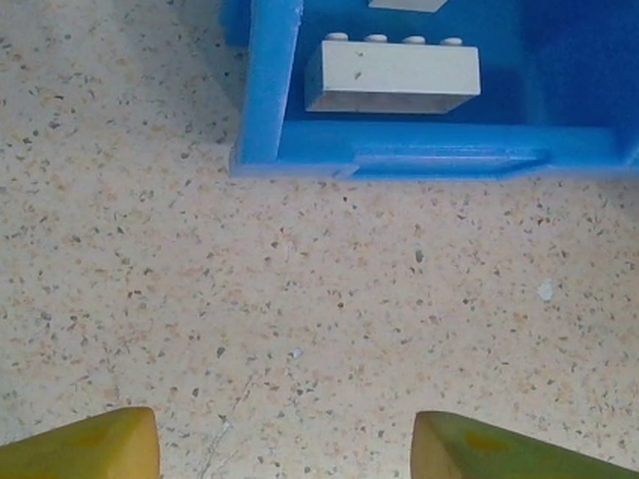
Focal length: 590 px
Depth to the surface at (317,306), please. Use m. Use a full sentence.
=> The image puts the surface at (317,306) at a depth of 0.250m.
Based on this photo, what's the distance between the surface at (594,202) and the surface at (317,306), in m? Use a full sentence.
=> Taking depth into account, the surface at (594,202) and the surface at (317,306) are 0.143m apart.
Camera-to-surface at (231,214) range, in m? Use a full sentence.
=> From the viewpoint of this photo, the surface at (231,214) is 0.243m away.
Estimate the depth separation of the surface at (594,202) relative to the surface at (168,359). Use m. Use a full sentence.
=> Compared with the surface at (168,359), the surface at (594,202) is farther from the lens by 0.051m.
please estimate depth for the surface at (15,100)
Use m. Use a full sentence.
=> The camera's distance to the surface at (15,100) comes out to 0.224m.
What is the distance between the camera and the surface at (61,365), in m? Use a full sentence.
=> From where the picture was taken, the surface at (61,365) is about 0.224m away.
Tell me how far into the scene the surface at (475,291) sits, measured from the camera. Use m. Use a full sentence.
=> In camera coordinates, the surface at (475,291) has a depth of 0.268m.
